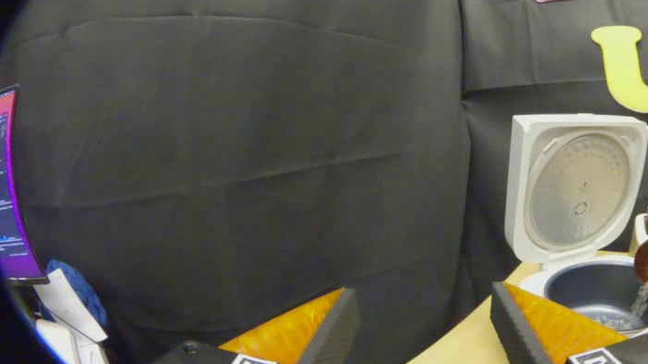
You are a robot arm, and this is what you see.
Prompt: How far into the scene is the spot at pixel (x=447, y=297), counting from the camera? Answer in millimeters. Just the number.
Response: 978

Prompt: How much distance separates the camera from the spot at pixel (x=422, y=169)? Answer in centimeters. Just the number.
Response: 89.0

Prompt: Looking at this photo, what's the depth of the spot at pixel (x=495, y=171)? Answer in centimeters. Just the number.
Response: 88.5

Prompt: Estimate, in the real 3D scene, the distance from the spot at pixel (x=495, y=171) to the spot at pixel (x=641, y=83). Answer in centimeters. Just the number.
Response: 61.4

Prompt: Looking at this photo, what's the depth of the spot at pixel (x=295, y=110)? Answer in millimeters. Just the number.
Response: 717

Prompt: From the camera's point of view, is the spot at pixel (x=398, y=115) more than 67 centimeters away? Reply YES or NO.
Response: YES.

